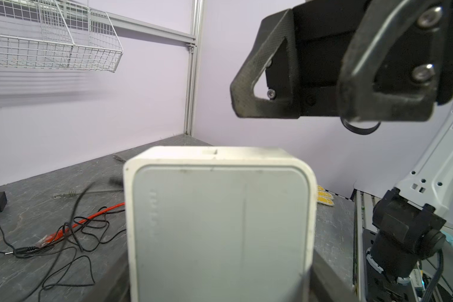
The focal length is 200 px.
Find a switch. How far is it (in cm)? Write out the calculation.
Location: (219, 227)
Edges: (127, 233), (314, 233)
Size in pixels = 314 − 127 = 187 px
Actual size ≈ 6.8 cm
Depth = focal length × actual size ÷ size in pixels = 200 × 6.8 ÷ 187 = 7.3 cm
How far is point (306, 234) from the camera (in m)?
0.072
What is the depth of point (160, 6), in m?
0.702
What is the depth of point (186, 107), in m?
0.976
